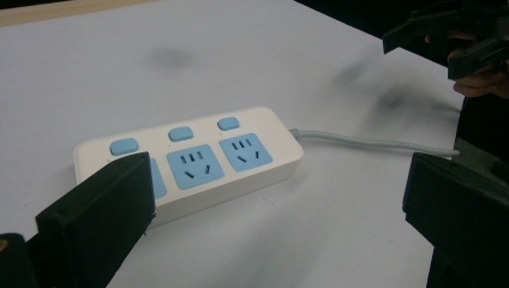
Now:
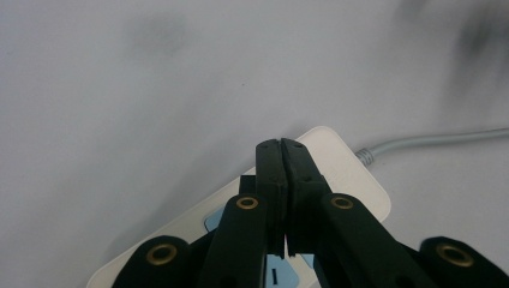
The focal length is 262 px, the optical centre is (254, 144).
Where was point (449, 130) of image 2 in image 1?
[366, 143]
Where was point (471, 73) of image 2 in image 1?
[386, 117]
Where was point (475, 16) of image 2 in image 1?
[393, 90]
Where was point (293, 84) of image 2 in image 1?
[256, 97]
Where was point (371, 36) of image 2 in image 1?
[317, 85]
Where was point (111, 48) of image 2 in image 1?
[138, 58]
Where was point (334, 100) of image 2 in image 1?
[283, 110]
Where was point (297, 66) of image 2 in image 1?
[261, 89]
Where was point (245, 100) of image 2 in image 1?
[220, 98]
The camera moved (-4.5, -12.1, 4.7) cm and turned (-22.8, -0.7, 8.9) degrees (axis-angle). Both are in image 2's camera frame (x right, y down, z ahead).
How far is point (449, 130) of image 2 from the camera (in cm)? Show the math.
Same point in image 1: (366, 143)
Lens distortion: small
Corrected for the turn = (366, 143) rotated by (22.8, 0.7, -8.9) degrees = (371, 12)
Parallax in y = 12 − 130 = -118 px
Pixels from centre = 12 − 144 = -132 px
Depth = (focal length × move down − pixels from centre × move ahead) / parallax = (262 × (-12.1) − (-132) × 4.7) / (-118) = (-3170.2 − (-620.4)) / (-118) = -2549.8 / (-118) = 21.6 cm
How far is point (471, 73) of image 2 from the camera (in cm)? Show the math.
Same point in image 1: (386, 117)
Lens distortion: small
Corrected for the turn = (386, 117) rotated by (22.8, 0.7, -8.9) degrees = (395, -25)
Parallax in y = -25 − 73 = -98 px
Pixels from centre = -25 − 144 = -169 px
Depth = (focal length × move down − pixels from centre × move ahead) / parallax = (262 × (-12.1) − (-169) × 4.7) / (-98) = (-3170.2 − (-794.3)) / (-98) = -2375.9 / (-98) = 24.2 cm
